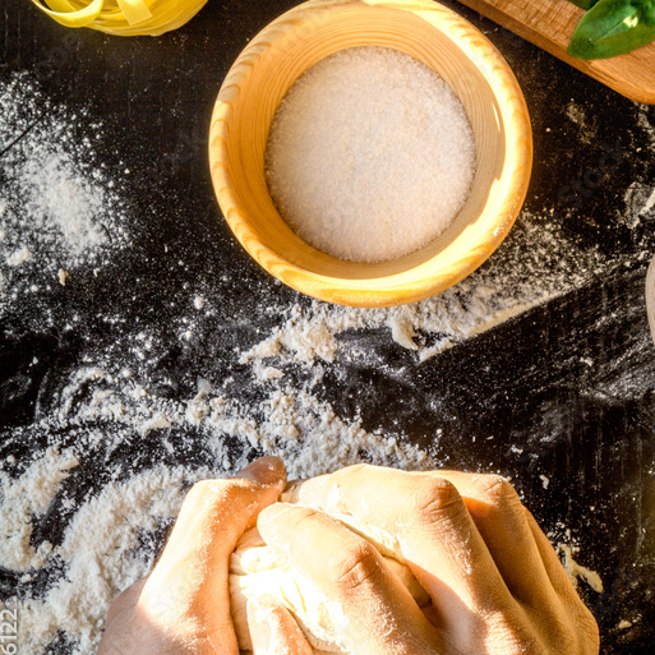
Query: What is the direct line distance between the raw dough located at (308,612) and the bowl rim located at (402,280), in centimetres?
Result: ~10.1 centimetres
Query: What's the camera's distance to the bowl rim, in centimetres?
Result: ~36.4 centimetres
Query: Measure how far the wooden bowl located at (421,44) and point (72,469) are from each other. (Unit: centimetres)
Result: ~19.1 centimetres
